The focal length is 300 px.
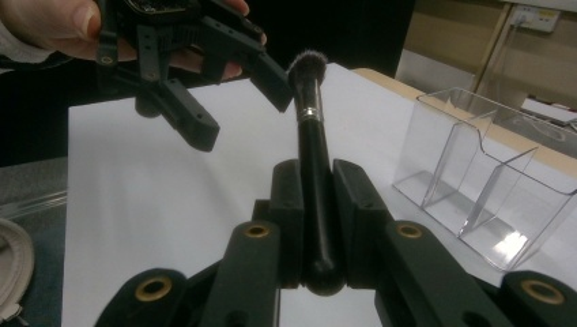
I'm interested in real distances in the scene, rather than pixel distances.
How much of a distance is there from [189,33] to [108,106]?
0.314 m

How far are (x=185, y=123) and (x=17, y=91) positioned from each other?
4.246 feet

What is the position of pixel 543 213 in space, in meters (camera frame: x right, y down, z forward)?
(0.174, 0.034, 0.199)

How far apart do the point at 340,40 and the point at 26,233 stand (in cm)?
120.5

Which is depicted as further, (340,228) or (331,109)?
(331,109)

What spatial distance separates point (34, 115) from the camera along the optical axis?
3.671 ft

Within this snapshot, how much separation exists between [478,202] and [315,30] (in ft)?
3.500

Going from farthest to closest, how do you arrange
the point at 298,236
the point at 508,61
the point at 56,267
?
the point at 508,61 → the point at 56,267 → the point at 298,236

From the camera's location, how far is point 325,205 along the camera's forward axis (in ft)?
0.276

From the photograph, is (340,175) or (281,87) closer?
(340,175)

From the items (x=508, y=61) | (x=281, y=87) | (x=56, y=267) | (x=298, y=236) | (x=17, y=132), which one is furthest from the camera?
(x=508, y=61)

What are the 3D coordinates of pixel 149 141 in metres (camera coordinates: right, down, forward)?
(-0.178, -0.029, 0.378)

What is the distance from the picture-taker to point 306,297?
21.6 cm

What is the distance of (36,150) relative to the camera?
1.204 metres

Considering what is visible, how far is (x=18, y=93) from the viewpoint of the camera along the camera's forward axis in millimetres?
1054

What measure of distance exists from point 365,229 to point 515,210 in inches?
8.09

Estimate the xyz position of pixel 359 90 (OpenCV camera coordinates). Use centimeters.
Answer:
(12.9, -13.0, 53.0)

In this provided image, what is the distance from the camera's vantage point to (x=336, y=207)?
0.280 feet

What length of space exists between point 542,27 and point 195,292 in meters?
1.727

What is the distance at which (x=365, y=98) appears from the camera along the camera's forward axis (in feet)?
1.647

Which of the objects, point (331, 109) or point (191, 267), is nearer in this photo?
point (191, 267)

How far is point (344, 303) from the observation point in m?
0.213

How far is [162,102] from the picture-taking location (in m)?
0.164
